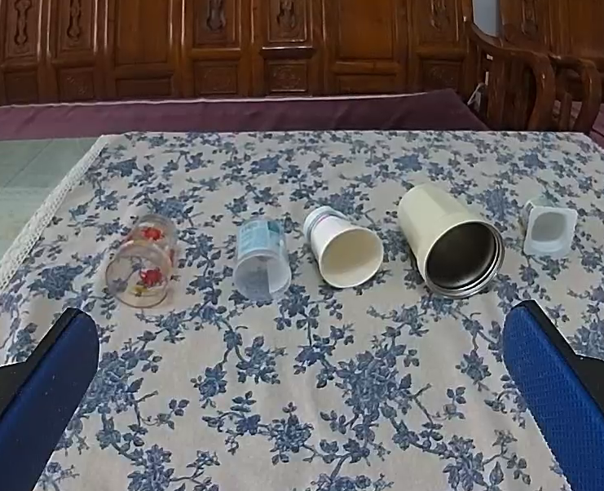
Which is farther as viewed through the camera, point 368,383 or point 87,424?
point 368,383

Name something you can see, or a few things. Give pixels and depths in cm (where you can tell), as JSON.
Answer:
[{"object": "cream steel-lined tumbler", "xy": [451, 237]}, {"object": "clear blue-printed cup", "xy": [261, 258]}, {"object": "white paper cup", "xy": [342, 248], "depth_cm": 52.1}, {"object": "small square white cup", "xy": [548, 227], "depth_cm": 56.4}, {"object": "floral tablecloth", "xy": [304, 429], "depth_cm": 38.5}]

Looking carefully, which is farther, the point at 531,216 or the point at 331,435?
the point at 531,216

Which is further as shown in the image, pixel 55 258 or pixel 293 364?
pixel 55 258

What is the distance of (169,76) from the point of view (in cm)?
148.4

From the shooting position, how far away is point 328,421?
0.391 metres

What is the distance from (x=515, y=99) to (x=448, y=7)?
496 millimetres

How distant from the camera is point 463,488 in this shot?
0.331 metres

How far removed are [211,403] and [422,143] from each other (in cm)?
63.8

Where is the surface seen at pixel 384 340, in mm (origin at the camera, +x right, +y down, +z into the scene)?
(78, 92, 470)

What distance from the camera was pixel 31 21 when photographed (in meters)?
1.423

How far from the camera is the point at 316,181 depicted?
29.46 inches

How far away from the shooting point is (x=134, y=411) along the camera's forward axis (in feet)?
1.283

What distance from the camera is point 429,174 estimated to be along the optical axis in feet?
2.525

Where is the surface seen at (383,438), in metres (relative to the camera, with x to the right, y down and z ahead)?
(0.064, 0.155, 0.377)

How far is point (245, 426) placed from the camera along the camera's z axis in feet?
1.268

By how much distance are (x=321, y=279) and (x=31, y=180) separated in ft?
1.767

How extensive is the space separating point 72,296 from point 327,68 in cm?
119.0
